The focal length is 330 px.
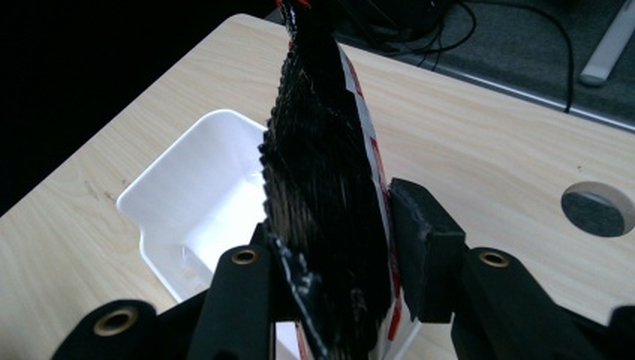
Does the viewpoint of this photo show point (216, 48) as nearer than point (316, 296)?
No

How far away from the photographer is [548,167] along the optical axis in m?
0.283

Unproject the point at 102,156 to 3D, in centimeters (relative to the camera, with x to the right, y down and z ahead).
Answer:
(-28.9, -3.1, 43.5)

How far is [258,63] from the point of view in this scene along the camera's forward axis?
451 millimetres

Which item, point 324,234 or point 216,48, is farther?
point 216,48

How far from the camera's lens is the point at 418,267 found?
75mm

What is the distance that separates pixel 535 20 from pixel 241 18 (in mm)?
1150

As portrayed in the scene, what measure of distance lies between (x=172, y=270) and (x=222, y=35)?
38.1 cm

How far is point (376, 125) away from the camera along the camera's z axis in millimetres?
349

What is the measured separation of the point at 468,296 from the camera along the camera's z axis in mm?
65

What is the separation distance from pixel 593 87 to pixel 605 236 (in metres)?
1.001

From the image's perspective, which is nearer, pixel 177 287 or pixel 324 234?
pixel 324 234

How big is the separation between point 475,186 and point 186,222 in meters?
0.274

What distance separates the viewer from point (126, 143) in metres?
0.438

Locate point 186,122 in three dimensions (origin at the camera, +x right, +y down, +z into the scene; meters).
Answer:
(-0.172, -0.076, 0.428)

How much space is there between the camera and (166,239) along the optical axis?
30.7cm

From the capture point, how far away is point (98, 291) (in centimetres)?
33.1
